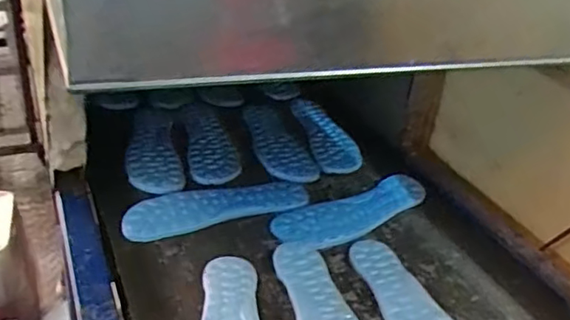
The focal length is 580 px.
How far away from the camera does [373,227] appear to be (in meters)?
0.804

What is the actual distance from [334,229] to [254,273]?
0.152m

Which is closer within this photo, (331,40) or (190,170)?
(331,40)

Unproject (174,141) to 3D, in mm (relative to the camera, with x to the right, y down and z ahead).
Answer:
(-178, -30, 939)

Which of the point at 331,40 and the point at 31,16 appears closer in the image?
the point at 331,40

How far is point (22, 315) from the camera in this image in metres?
1.315

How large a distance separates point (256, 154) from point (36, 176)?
1.358 m

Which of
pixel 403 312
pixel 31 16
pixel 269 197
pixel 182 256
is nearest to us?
pixel 403 312

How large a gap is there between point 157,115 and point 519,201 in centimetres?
59.9

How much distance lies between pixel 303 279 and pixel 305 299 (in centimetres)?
3.4

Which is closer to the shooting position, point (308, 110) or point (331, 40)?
point (331, 40)

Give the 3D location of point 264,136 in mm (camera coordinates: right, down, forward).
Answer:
(-34, -41, 989)

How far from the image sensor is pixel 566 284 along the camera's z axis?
74.4 cm

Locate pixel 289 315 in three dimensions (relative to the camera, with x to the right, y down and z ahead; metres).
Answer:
(0.005, 0.175, 0.654)

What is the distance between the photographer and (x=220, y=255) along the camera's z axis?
0.712 m

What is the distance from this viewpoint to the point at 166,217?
0.770 metres

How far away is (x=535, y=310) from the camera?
700 mm

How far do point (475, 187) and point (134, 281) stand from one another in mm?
505

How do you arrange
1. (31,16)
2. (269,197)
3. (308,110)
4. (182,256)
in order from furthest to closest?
(31,16)
(308,110)
(269,197)
(182,256)

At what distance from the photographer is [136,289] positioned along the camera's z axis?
666 mm

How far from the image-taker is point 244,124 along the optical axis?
101.8 centimetres

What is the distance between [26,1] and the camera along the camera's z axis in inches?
63.19

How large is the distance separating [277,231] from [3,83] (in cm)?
184.0
